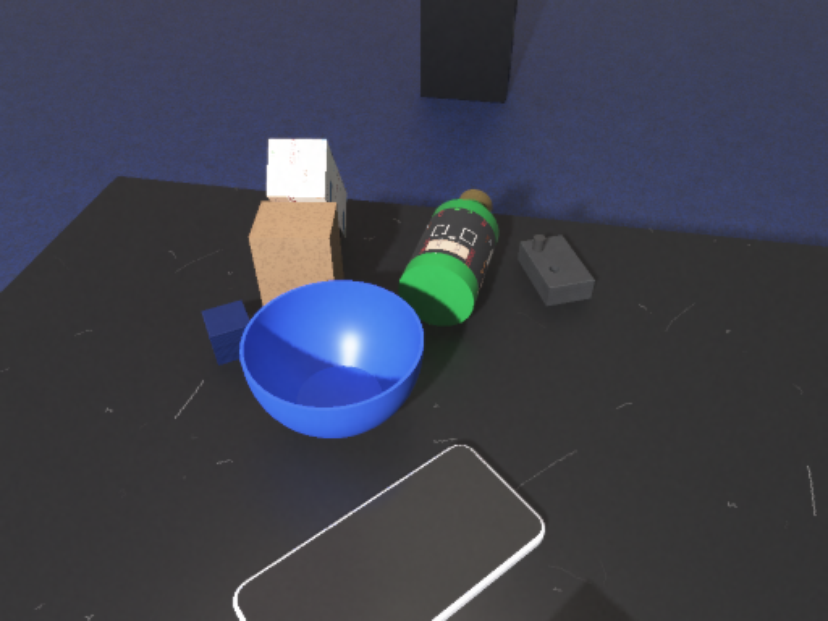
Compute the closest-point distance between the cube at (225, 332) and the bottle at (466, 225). around 10.8 cm
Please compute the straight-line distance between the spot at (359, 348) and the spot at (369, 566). around 15.5 cm
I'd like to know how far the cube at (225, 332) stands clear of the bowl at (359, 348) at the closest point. around 2.7 cm
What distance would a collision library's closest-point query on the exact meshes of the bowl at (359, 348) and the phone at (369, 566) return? around 3.4 cm
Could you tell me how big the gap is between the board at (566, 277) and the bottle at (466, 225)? around 2.1 cm
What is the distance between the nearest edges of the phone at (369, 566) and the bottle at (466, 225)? around 10.8 cm
